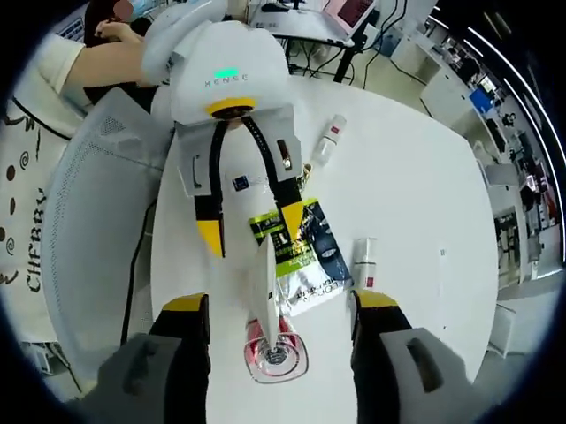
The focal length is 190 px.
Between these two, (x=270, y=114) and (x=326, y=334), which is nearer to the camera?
(x=270, y=114)

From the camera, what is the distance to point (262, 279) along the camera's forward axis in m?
0.090

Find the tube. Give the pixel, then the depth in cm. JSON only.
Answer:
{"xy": [262, 274], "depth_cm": 9.1}

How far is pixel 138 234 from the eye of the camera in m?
0.293

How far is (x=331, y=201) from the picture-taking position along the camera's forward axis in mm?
307

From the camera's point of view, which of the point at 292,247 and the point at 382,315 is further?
the point at 292,247

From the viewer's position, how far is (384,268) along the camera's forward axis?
0.284m

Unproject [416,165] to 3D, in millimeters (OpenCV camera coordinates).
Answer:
(346, -118, 370)

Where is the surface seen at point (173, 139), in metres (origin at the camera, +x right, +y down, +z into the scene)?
(-0.211, -0.145, 0.307)

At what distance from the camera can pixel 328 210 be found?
0.301 m

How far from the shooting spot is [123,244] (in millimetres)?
249

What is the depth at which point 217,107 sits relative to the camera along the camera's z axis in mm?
74

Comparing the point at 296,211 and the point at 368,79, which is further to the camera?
the point at 368,79

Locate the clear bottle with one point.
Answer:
(276, 353)

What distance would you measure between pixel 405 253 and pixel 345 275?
144mm

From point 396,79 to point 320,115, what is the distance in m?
2.808

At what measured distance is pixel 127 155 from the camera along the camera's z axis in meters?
0.263

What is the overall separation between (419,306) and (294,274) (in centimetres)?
28.8

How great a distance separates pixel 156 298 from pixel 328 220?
30.9cm
